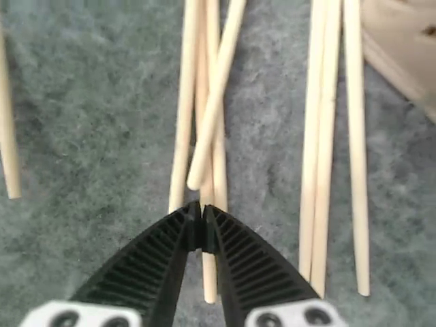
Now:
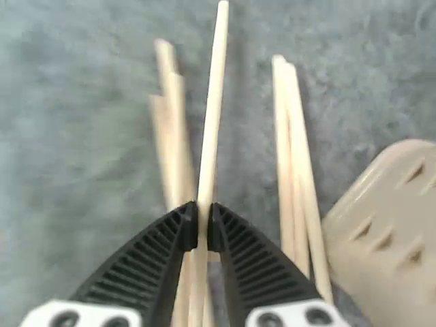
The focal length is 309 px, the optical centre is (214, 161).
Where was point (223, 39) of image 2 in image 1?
out of view
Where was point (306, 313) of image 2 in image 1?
on the gripper
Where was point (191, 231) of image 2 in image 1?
on the gripper
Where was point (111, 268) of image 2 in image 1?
on the gripper
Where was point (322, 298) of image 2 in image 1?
on the gripper
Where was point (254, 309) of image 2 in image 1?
on the gripper
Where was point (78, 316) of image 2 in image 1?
on the gripper
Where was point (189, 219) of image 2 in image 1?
on the gripper
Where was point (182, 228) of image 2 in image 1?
on the gripper
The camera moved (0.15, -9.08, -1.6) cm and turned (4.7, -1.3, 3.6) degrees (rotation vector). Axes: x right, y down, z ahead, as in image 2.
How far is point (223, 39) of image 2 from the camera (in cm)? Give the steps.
In image 1: out of view, so can't triangulate
Depth ~ 17.3 cm
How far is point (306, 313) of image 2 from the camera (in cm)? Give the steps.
In image 1: it moves with the camera, so can't triangulate
Depth ~ 7.5 cm
